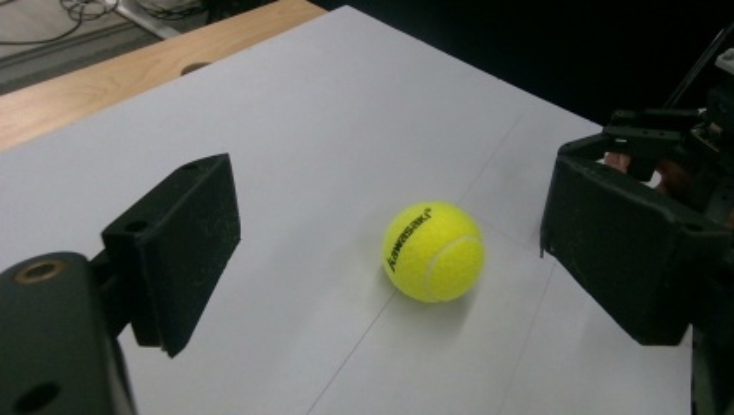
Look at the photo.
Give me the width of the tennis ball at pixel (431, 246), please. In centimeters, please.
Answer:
about 6.3 centimeters
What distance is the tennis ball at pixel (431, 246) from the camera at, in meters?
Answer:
about 0.223 meters
